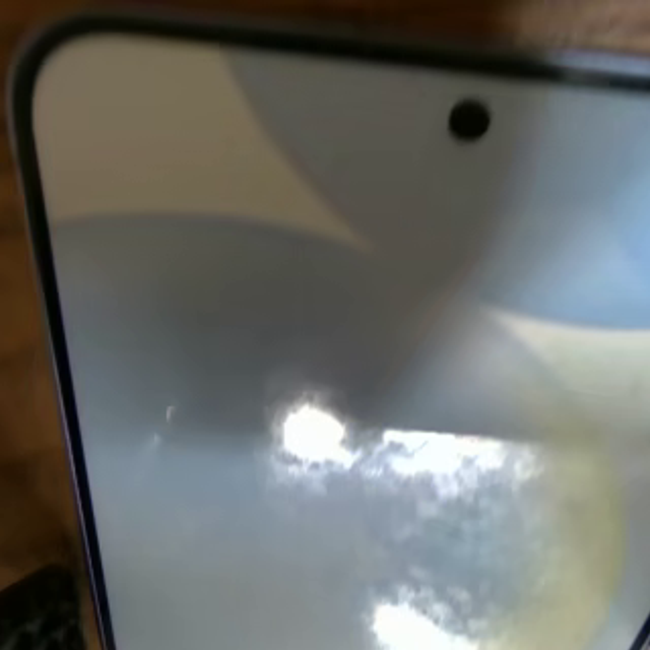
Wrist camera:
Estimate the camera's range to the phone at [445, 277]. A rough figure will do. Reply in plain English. Roughly 6 cm.
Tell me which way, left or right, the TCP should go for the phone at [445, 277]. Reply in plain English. Right, as far as I can tell.
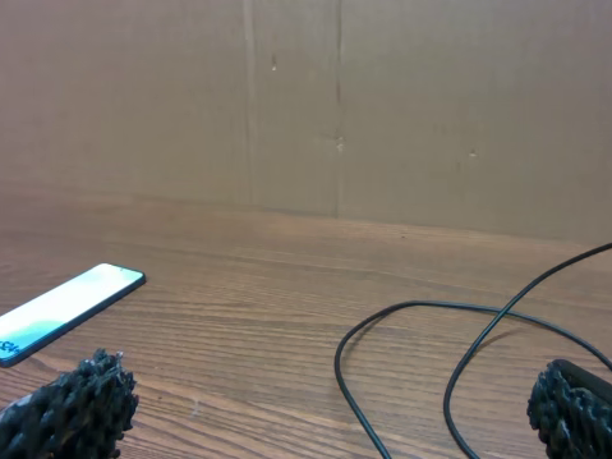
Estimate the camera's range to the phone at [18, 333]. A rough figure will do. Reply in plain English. Roughly 38 cm.
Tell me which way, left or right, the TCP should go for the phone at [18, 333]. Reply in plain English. Left, as far as I can tell.
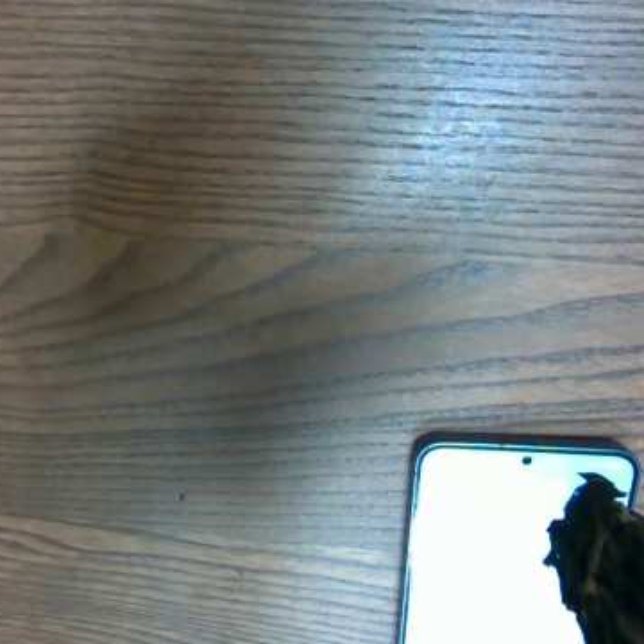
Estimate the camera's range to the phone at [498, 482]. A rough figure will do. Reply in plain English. Roughly 21 cm.
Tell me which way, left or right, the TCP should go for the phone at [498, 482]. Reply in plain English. Right, as far as I can tell.
